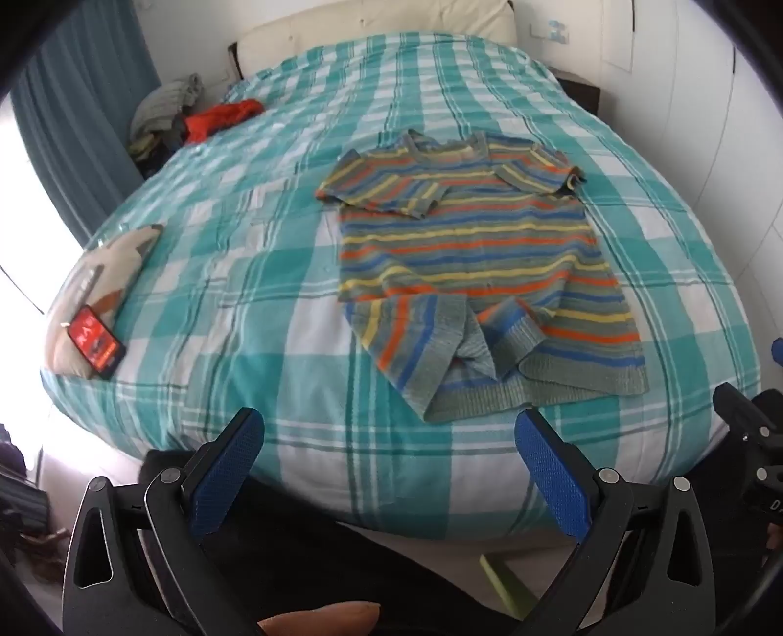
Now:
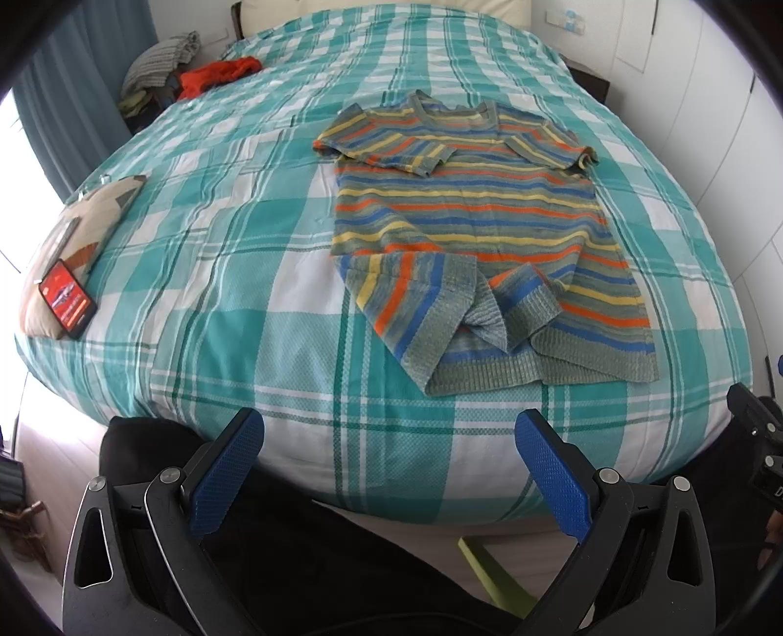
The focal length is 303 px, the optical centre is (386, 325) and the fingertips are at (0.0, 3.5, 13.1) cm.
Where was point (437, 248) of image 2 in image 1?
[432, 289]
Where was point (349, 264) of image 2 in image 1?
[353, 310]
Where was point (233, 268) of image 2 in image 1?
[252, 316]
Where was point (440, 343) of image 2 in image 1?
[436, 375]
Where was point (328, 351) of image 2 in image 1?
[340, 388]
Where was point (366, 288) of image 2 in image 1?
[369, 331]
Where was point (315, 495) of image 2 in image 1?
[335, 515]
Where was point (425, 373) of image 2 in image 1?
[422, 403]
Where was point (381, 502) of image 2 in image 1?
[394, 519]
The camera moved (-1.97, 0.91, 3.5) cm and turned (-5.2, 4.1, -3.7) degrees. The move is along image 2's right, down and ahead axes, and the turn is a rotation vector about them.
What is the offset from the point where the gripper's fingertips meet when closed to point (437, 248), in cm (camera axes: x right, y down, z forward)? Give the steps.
Match in image 1: (432, 289)
Lens distortion: too large to triangulate
Depth by eye ≈ 27.8 cm
Right of the camera ≈ 4.8 cm
Down from the camera ≈ -7.3 cm
From the fingertips = (right, down, depth) − fingertips = (4.8, -7.3, 27.8) − (0.0, 3.5, 13.1) = (4.8, -10.8, 14.7) cm
Between the fingers? no
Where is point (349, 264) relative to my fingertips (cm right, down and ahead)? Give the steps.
Match in image 1: (353, 310)
Lens distortion: too large to triangulate
Depth by eye ≈ 26.7 cm
Right of the camera ≈ -3.4 cm
Down from the camera ≈ -5.5 cm
From the fingertips = (right, down, depth) − fingertips = (-3.4, -5.5, 26.7) − (0.0, 3.5, 13.1) = (-3.4, -9.0, 13.6) cm
Between the fingers? no
